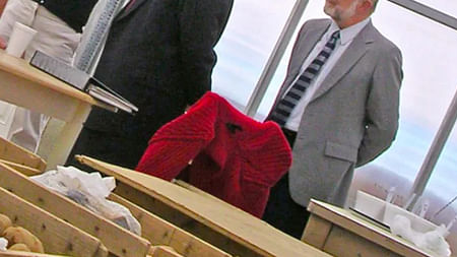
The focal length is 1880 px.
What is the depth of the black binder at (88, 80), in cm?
561.8
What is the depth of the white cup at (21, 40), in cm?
572.5
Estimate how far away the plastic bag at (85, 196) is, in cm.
465.3
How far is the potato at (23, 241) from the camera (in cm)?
347.7
